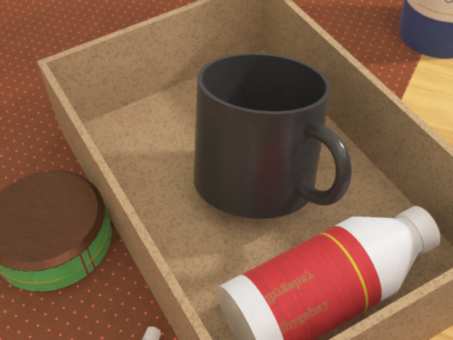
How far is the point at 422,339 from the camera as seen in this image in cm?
40.7

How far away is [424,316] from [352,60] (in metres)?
0.192

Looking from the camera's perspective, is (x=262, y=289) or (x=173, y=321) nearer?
(x=262, y=289)

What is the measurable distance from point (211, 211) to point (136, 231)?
0.103 meters

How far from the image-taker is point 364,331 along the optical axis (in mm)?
342

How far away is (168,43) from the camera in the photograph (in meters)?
0.540

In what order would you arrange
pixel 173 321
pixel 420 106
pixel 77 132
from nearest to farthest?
pixel 173 321 < pixel 77 132 < pixel 420 106

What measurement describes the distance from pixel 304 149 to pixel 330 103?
0.113 m

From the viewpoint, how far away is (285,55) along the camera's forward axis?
565 millimetres

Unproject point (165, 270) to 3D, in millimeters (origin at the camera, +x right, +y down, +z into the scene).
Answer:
(-34, 57, 370)

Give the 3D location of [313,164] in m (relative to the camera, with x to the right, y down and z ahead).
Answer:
(0.059, -0.004, 0.448)

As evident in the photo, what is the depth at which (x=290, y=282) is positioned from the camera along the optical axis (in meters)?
0.381

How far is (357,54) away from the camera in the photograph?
59.5cm

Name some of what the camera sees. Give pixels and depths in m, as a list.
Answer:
- mug (264, 144): 0.415 m

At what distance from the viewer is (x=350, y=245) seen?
39.5 cm

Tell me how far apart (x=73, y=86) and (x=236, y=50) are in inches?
5.94

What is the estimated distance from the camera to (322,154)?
0.516m

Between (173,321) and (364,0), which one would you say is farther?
(364,0)
